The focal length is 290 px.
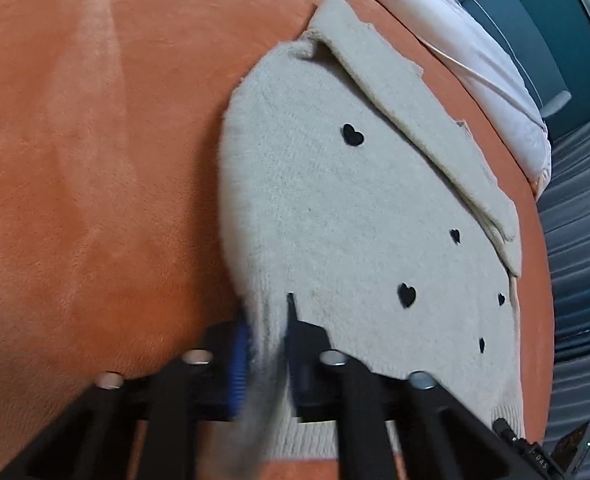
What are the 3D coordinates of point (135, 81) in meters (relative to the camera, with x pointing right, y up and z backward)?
(-0.093, 0.094, -0.135)

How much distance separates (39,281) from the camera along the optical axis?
0.280ft

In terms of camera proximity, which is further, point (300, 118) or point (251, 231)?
point (300, 118)

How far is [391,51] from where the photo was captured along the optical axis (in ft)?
1.086

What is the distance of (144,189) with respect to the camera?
125 millimetres

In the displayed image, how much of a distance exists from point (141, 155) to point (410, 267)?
197mm

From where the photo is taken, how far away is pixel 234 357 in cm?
8.4

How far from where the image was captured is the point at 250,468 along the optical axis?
0.330 ft

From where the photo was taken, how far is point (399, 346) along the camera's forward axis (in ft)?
0.592

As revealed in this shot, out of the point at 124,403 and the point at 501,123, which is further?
the point at 501,123

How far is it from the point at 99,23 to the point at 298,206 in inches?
7.65

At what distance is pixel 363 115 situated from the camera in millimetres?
238

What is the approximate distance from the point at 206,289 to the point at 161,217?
0.040m

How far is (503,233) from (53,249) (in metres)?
0.507

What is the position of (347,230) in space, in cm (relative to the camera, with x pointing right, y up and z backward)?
(3.3, 0.6, -18.2)

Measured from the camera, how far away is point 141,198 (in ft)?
0.405

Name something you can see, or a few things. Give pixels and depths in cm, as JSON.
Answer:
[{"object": "white duvet", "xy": [432, 13], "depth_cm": 59.1}, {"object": "cream knit sweater", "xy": [342, 212], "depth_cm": 18.4}, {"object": "orange blanket", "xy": [44, 164], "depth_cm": 9.6}]

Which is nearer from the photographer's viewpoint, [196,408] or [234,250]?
[196,408]
